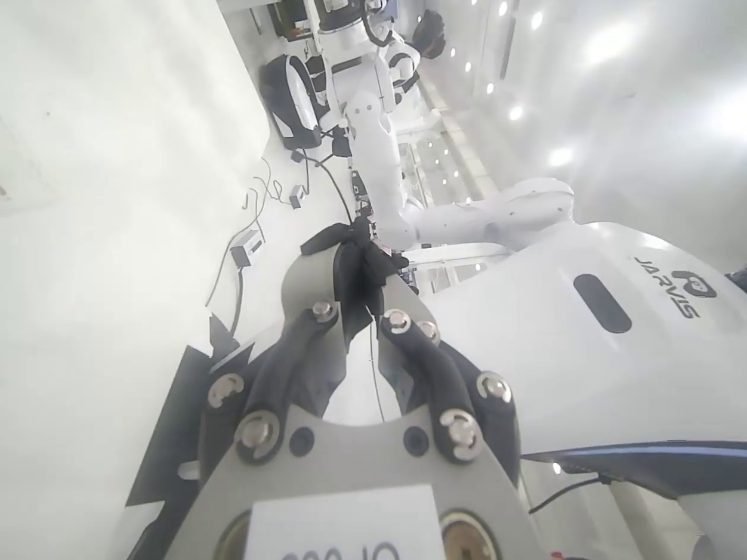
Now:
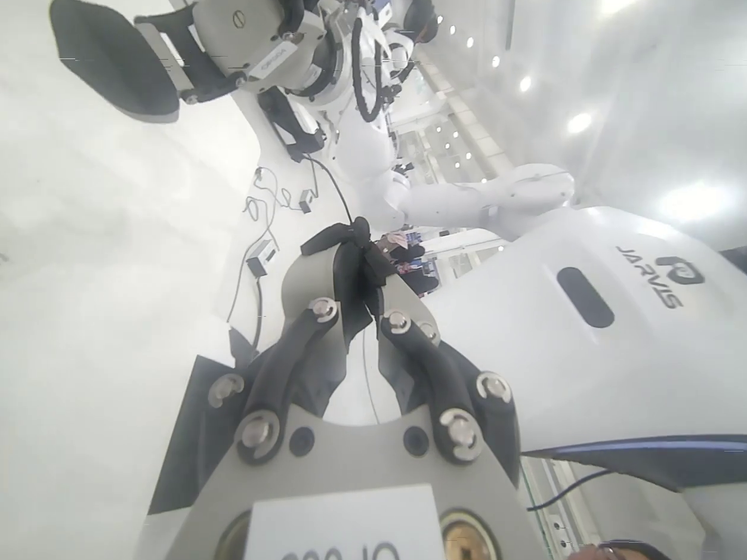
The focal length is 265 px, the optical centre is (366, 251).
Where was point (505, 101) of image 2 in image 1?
[495, 126]
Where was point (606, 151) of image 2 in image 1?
[582, 184]
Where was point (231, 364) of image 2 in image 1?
[210, 352]
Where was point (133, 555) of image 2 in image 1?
[107, 550]
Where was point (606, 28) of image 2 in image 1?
[592, 72]
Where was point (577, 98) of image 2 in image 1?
[561, 132]
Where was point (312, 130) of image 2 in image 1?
[312, 126]
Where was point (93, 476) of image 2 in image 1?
[73, 455]
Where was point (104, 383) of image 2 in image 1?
[94, 350]
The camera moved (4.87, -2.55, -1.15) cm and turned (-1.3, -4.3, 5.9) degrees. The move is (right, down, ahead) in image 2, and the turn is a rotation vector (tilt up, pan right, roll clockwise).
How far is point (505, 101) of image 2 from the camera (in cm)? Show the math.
Match in image 1: (495, 126)
Lens distortion: small
Without the rotation = (495, 126) rotated by (1.3, 4.3, -5.9) degrees = (507, 99)
Parallax in x = 507 − 505 = 2 px, too small to triangulate
Estimated depth ≈ 542.2 cm
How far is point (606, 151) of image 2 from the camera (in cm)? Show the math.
Match in image 1: (582, 184)
Lens distortion: small
Without the rotation = (582, 184) rotated by (1.3, 4.3, -5.9) degrees = (610, 148)
Parallax in x = 610 − 606 = 4 px, too small to triangulate
Estimated depth ≈ 391.4 cm
